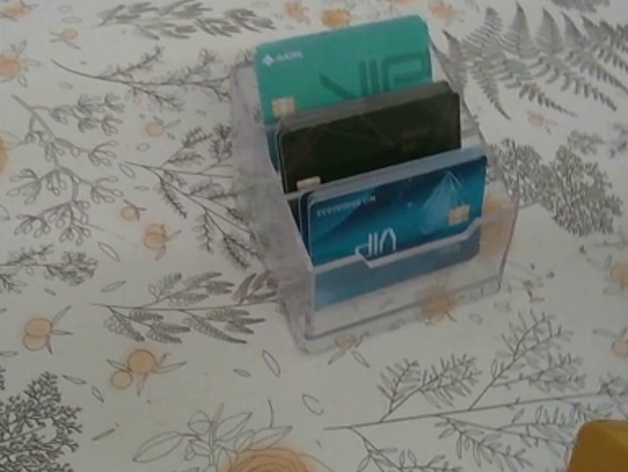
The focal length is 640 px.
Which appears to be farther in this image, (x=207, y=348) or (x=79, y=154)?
(x=79, y=154)

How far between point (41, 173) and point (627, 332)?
29.7cm

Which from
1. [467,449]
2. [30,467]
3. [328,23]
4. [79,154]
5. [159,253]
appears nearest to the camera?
[30,467]

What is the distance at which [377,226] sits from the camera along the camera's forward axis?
284mm

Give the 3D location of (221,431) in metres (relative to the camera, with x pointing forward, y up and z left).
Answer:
(0.263, -0.080, 0.038)

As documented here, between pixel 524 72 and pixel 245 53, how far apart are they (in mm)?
174

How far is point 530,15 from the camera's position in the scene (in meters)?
0.444

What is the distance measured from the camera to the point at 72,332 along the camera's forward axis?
272 mm

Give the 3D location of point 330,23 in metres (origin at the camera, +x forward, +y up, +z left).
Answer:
(0.406, 0.134, -0.010)

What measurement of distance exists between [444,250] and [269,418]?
0.112m

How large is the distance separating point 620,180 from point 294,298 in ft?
0.695

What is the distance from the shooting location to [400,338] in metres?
0.300

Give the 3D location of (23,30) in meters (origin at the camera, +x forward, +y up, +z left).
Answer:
(0.360, 0.122, 0.172)

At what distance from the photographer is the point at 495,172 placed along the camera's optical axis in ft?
1.191

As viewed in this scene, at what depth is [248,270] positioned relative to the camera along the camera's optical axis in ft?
0.999

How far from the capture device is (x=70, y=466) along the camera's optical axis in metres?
0.245

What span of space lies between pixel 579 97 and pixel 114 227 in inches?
11.42

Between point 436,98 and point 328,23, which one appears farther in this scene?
point 328,23

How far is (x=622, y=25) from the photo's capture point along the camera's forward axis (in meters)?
0.454

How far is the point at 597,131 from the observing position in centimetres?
39.5

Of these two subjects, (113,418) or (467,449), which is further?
(467,449)

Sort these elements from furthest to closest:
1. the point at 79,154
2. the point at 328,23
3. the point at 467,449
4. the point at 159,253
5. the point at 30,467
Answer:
the point at 328,23
the point at 79,154
the point at 159,253
the point at 467,449
the point at 30,467
